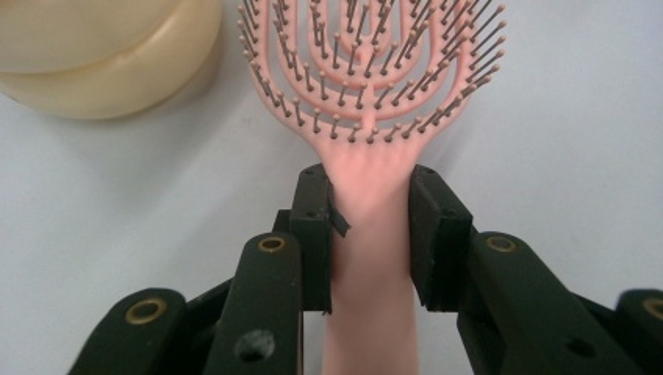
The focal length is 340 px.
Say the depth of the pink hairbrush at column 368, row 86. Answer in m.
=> 0.086 m
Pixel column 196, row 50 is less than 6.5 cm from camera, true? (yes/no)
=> no
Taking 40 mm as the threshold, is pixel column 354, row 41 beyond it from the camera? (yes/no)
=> yes
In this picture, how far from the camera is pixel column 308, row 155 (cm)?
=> 14.8 cm
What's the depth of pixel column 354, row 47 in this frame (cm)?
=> 8.5 cm
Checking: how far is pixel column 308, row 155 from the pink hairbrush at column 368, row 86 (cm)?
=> 6.5 cm
